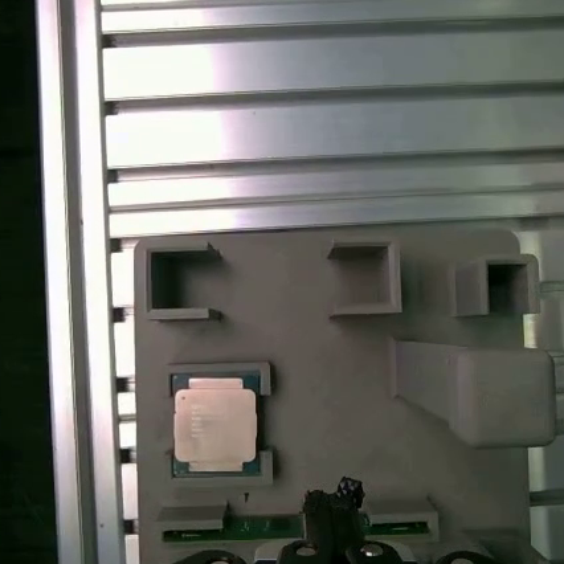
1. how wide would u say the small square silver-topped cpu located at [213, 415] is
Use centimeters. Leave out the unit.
4.3
